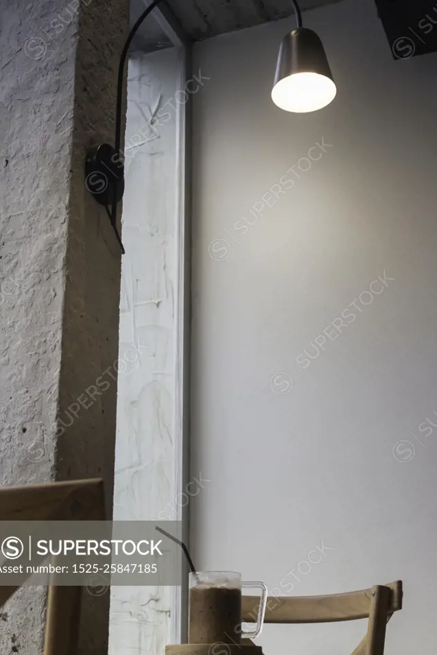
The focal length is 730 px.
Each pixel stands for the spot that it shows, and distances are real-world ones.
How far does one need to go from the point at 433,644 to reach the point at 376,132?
188 cm

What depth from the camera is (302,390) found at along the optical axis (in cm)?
274

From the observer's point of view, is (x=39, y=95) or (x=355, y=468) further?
(x=355, y=468)

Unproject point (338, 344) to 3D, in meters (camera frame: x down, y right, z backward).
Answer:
(0.06, 0.45, -2.74)

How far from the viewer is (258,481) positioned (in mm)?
2717

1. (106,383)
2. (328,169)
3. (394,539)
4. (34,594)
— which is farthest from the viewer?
(328,169)

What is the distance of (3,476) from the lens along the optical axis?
4.97 feet

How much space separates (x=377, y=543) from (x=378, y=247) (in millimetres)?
1083

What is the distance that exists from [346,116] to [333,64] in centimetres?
24

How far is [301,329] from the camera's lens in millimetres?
2800

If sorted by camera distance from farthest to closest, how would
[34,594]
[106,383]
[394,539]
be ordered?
[394,539], [106,383], [34,594]

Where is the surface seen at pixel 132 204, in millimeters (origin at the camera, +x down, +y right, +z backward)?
(-529, -371, -3129)

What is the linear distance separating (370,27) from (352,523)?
6.51 ft

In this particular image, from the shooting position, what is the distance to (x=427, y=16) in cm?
267

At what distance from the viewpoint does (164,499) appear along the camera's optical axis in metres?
2.79

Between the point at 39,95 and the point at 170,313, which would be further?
the point at 170,313

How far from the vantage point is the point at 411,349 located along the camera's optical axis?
263 cm

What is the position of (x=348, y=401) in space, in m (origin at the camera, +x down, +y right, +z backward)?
(0.27, 0.48, -2.67)

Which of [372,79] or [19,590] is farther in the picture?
[372,79]

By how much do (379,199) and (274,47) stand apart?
0.88 meters

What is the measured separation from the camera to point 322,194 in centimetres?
292

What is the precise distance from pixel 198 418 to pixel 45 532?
88.7 inches

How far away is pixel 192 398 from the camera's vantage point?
9.57ft
